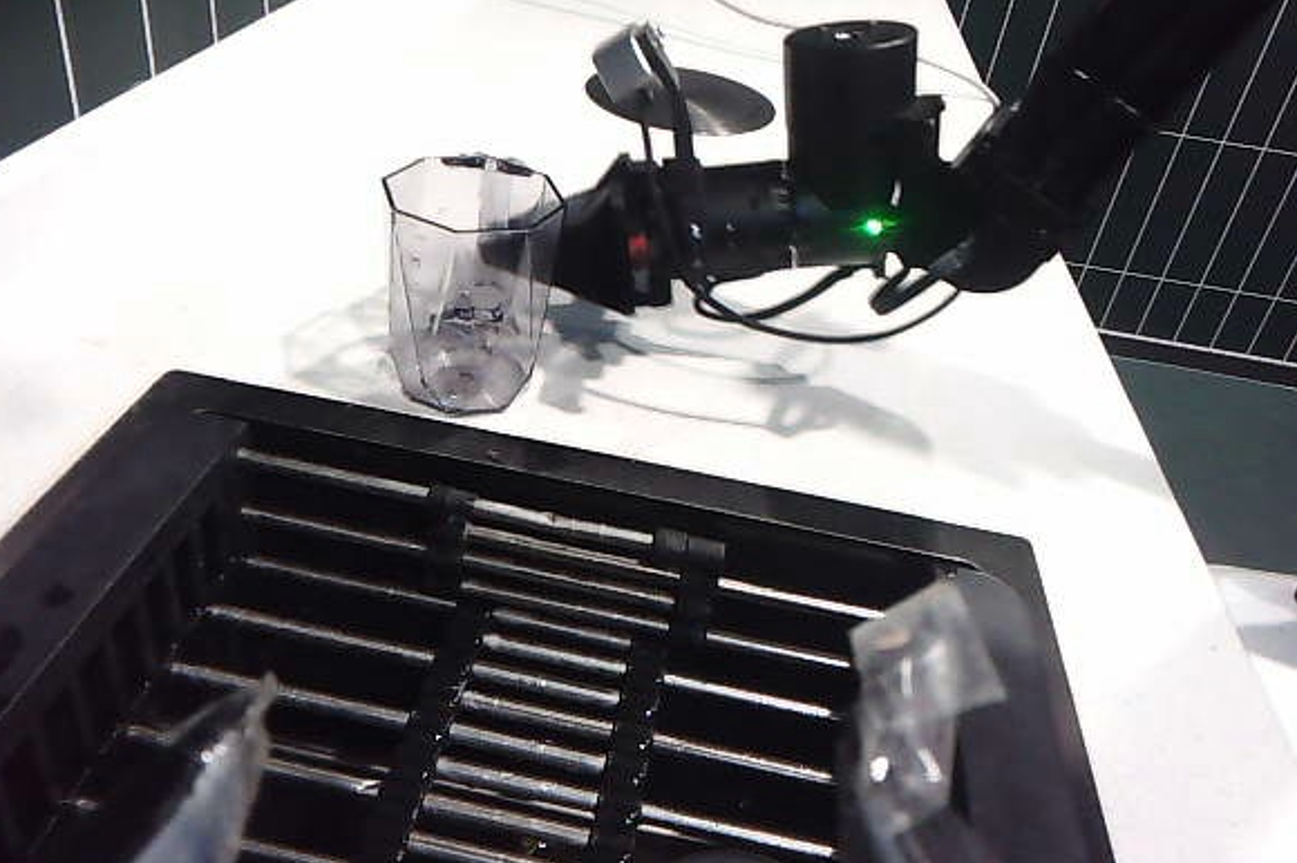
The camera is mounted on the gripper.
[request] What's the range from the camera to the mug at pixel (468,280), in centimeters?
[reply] 43.8 centimeters
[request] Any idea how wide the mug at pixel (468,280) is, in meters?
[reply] 0.070 meters
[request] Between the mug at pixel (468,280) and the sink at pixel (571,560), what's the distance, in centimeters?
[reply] 12.9 centimeters
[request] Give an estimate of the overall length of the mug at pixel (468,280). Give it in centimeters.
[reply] 12.1 centimeters
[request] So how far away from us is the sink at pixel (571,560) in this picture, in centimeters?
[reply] 43.7 centimeters
